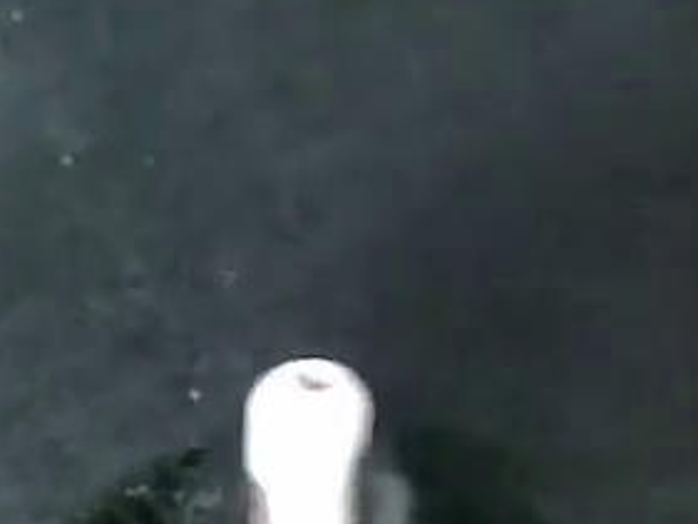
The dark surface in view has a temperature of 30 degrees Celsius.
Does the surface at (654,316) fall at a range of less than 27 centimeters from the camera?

Yes

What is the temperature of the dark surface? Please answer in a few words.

30 degrees Celsius

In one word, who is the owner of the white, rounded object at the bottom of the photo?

Unknown

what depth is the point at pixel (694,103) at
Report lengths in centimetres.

10.0 centimeters from the camera.

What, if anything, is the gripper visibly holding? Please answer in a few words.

Nothing that can be clearly seen.

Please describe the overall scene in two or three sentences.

The photo shows a dark, greyish-green surface that is blurry and marked with a few small pale specks. A bright white, rounded object extends into view from the bottom edge, with a small dark mark near its tip. Darker patches appear along the lower part of the image on either side of it.

